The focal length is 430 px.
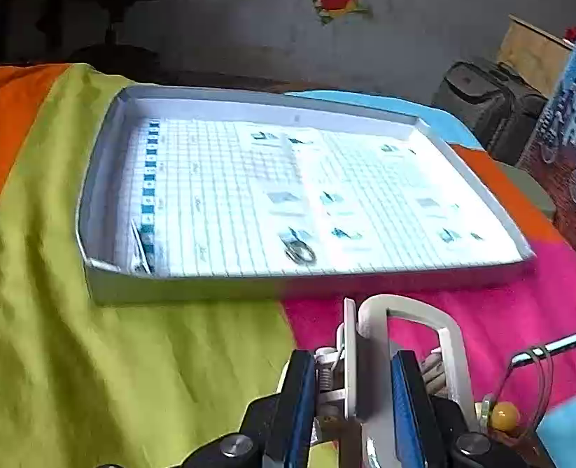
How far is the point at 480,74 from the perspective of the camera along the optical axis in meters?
1.280

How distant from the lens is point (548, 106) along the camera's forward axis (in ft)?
3.578

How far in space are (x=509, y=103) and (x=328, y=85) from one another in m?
1.205

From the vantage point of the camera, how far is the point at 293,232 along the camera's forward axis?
335 millimetres

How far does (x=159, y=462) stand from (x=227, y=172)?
0.249m

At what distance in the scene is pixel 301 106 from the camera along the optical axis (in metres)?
0.466

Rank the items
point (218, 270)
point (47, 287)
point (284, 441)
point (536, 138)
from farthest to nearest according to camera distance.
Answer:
point (536, 138), point (218, 270), point (47, 287), point (284, 441)

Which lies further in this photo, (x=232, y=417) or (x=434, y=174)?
(x=434, y=174)

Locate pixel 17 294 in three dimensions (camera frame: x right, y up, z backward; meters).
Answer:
(-0.167, -0.034, -0.224)

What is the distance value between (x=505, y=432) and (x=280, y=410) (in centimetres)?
22.5

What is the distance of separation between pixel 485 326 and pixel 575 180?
35.58 inches

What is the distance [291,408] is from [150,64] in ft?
6.637

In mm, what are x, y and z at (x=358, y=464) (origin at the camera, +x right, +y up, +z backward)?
(17, -62, -103)

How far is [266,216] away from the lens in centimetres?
34.2

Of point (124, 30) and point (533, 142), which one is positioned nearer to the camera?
point (533, 142)

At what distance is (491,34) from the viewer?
2.129 m

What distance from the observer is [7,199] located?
300 millimetres

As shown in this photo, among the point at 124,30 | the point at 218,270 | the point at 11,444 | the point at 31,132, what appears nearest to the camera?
the point at 11,444

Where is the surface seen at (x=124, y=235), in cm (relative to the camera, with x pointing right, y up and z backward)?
(-11.8, 0.0, -29.5)

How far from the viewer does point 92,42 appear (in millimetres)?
1738

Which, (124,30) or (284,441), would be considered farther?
(124,30)

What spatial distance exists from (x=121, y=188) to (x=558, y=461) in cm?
38.6

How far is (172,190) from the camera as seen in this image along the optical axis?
0.339m
